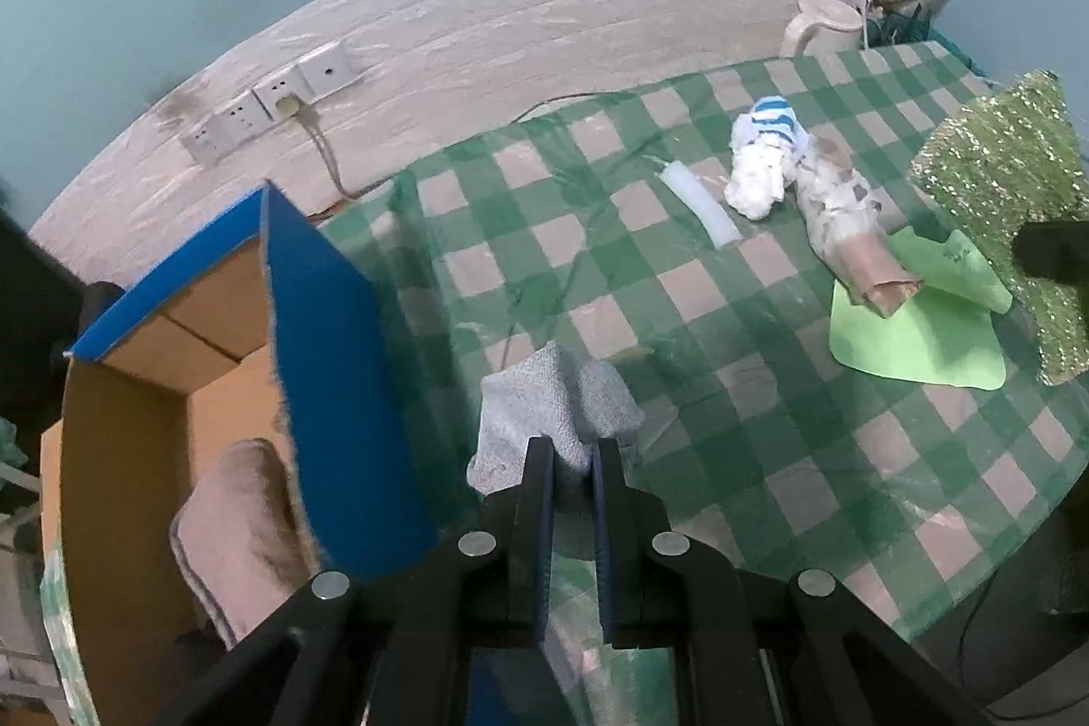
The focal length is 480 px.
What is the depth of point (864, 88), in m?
0.328
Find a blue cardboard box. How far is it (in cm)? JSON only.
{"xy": [338, 364], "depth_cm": 19.8}
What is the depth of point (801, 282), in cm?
27.1
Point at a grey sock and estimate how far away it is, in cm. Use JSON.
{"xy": [555, 411], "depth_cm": 12.3}
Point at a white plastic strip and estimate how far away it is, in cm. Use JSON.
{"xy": [699, 201], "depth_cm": 28.7}
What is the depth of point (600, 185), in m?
0.308
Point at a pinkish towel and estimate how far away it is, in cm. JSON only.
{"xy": [237, 527], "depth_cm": 19.6}
